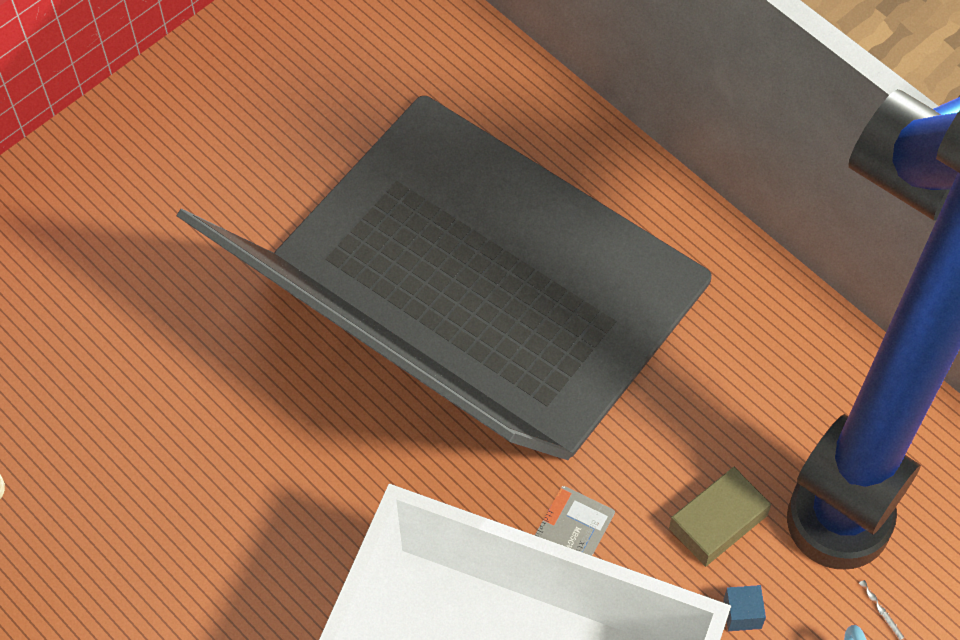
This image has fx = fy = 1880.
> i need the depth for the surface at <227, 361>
Approximately 1.77 m.
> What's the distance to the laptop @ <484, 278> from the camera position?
The laptop @ <484, 278> sits about 1.80 m away.
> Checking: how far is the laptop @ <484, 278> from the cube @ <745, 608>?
It comes to 0.41 m.
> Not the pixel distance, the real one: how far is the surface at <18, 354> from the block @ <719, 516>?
Just about 0.67 m.
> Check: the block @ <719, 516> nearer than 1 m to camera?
no
